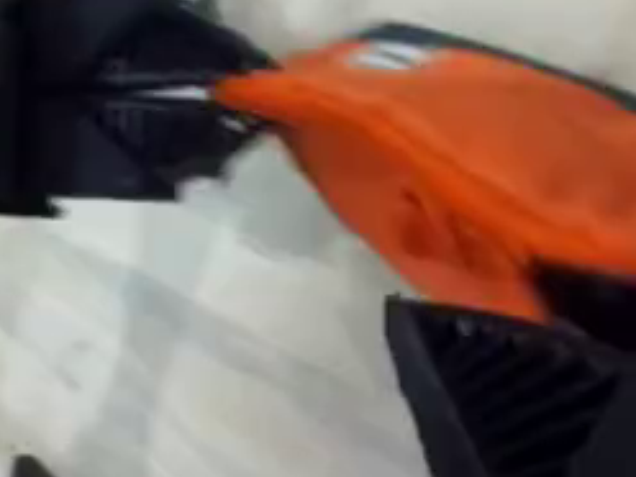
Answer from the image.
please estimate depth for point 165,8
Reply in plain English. The distance from the camera to point 165,8 is 36.1 cm.
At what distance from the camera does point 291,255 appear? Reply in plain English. The distance between the lens and point 291,255 is 46.4 cm.
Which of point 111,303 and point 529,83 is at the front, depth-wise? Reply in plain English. Weighing point 111,303 against point 529,83 for camera distance, the nearer is point 529,83.
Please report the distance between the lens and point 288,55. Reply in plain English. The picture puts point 288,55 at a depth of 49.0 cm.
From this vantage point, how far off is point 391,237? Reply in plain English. Looking through the camera, point 391,237 is about 34.2 cm away.
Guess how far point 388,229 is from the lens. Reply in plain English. Point 388,229 appears at a camera distance of 34.0 cm.
